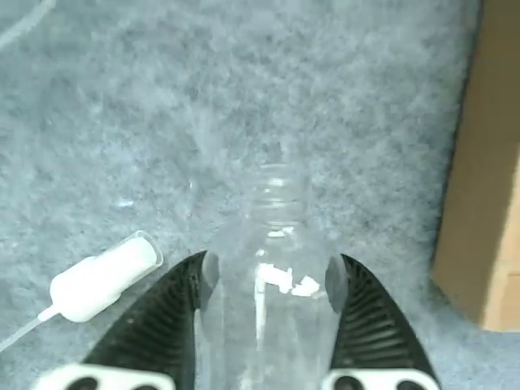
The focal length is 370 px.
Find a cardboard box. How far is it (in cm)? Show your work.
Location: (488, 162)
Endpoints: (474, 49), (474, 323)
Size in pixels = 323 − 49 = 274 px
Real size ≈ 10.2 cm
Depth = focal length × real size / size in pixels = 370 × 10.2 / 274 = 13.8 cm
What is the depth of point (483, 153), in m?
0.132
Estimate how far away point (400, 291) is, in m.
0.173
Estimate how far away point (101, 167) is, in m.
0.151
